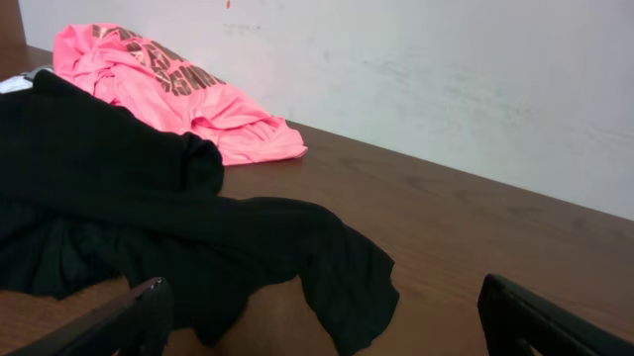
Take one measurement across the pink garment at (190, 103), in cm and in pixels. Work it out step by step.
Real span ~ 39.7 cm
Endpoints: (59, 33), (291, 158)
Apparent span = sqrt((291 - 59)**2 + (158 - 33)**2) = 264 px
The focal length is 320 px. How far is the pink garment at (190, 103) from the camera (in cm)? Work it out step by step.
Distance = focal length * real span / apparent span = 320 * 39.7 / 264 = 48.1 cm
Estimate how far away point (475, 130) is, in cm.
60.1
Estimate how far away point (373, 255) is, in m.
0.342
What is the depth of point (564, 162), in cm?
62.2
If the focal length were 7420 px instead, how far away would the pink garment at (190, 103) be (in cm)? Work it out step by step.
Distance = focal length * real span / apparent span = 7420 * 39.7 / 264 = 1115.8 cm
